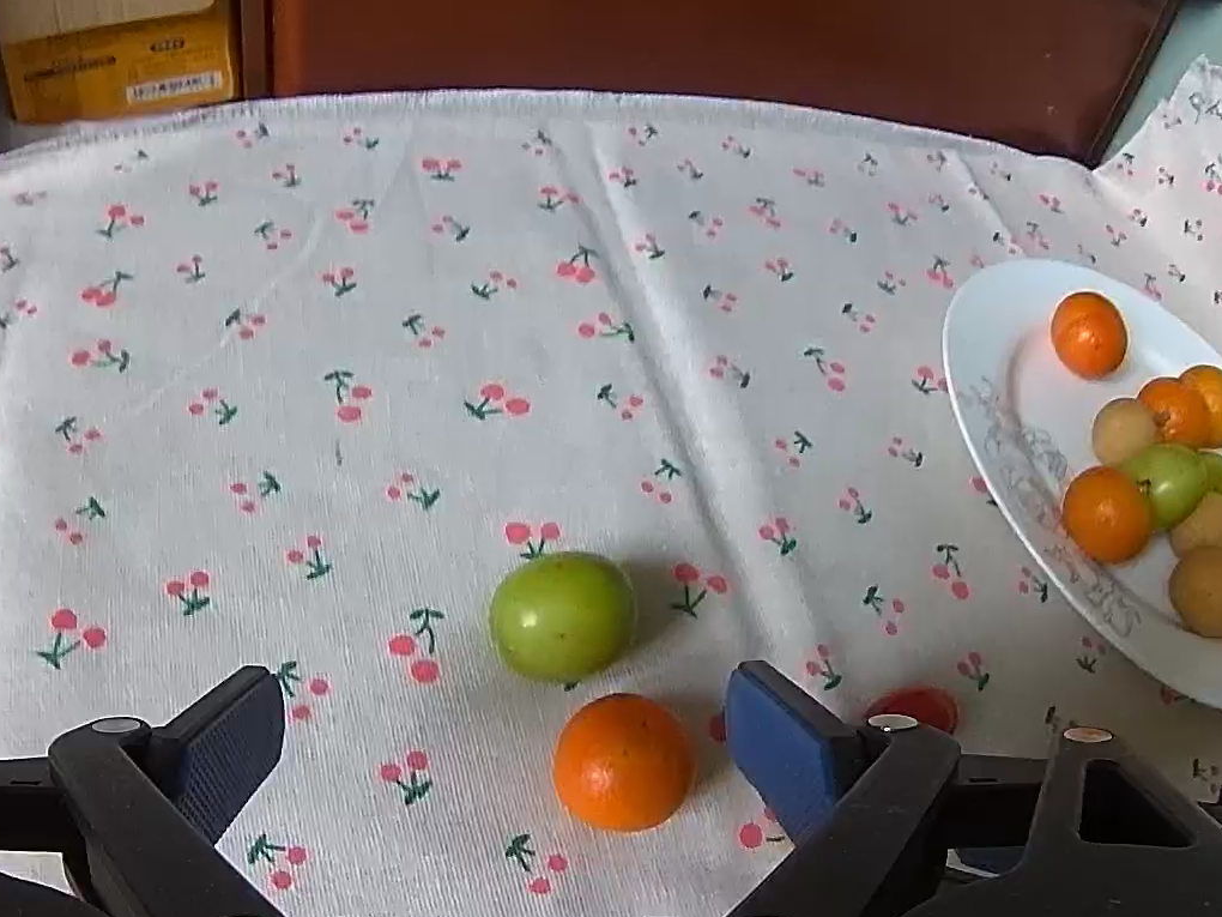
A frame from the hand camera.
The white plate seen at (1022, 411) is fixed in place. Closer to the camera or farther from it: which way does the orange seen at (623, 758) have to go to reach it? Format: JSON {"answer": "farther"}
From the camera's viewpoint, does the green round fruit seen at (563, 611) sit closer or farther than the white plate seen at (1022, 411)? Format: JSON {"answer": "closer"}
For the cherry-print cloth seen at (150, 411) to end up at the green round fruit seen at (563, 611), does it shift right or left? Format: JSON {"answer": "right"}
